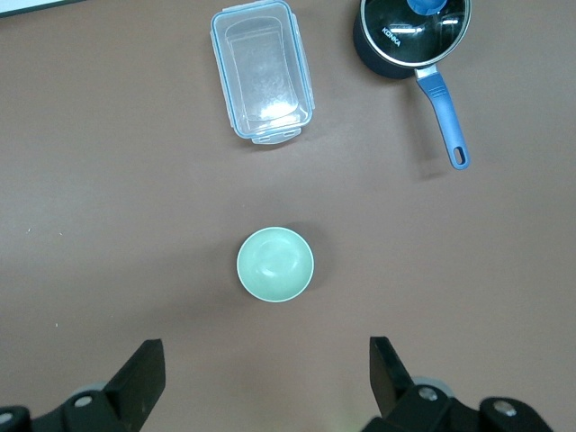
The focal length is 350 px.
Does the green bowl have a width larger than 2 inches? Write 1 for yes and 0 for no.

1

